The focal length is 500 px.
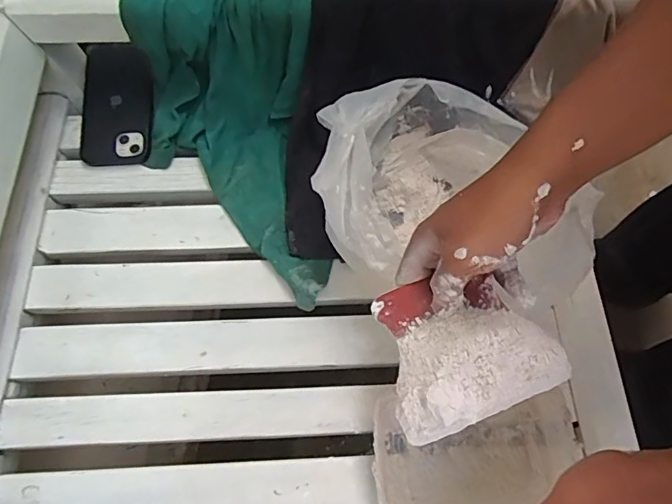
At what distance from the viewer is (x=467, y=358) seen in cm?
31.9

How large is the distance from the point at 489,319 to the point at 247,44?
1.206ft

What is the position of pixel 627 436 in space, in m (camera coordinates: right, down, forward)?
(0.263, 0.166, 0.437)

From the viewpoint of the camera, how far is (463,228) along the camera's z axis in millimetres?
311

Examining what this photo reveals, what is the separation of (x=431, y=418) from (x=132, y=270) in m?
0.351

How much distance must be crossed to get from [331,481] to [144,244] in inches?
12.15

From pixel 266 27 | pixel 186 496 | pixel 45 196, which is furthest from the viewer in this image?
pixel 45 196

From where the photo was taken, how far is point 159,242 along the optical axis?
1.770 feet

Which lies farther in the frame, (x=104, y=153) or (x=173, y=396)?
(x=104, y=153)

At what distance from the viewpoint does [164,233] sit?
1.785ft

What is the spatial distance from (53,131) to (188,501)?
17.40 inches

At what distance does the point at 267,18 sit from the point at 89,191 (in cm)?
27.5

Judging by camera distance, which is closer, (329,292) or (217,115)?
(329,292)

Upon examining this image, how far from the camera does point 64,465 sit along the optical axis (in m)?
0.455

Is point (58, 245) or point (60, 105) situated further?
point (60, 105)

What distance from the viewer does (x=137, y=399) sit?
0.474 m

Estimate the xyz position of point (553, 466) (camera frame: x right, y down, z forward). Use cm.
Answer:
(19.6, 19.3, 43.9)

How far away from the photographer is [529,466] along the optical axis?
0.442m

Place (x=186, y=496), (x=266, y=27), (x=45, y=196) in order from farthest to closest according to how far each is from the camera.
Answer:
(x=45, y=196)
(x=266, y=27)
(x=186, y=496)

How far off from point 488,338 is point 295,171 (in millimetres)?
315

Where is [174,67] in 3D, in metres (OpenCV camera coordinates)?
(-0.177, -0.203, 0.552)

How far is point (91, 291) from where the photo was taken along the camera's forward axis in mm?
516

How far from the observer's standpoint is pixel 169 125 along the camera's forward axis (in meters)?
0.563
